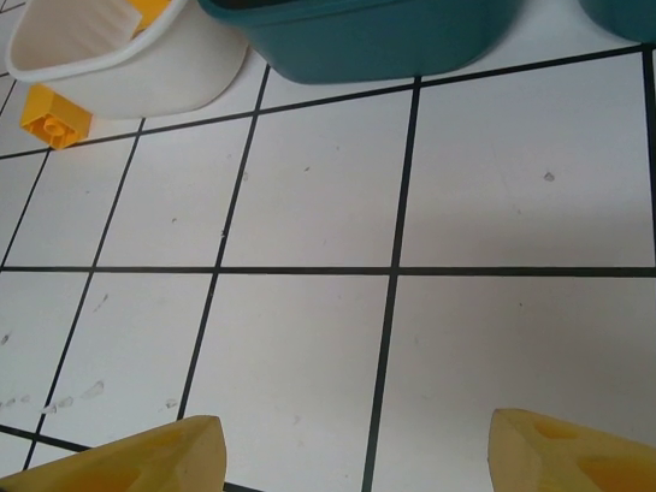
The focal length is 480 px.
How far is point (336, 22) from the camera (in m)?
0.202
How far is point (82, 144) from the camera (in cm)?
35.3
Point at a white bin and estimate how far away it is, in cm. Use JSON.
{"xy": [72, 45], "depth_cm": 34.3}
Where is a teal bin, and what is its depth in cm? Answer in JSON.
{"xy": [425, 23], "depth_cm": 19.7}
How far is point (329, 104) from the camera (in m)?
0.262
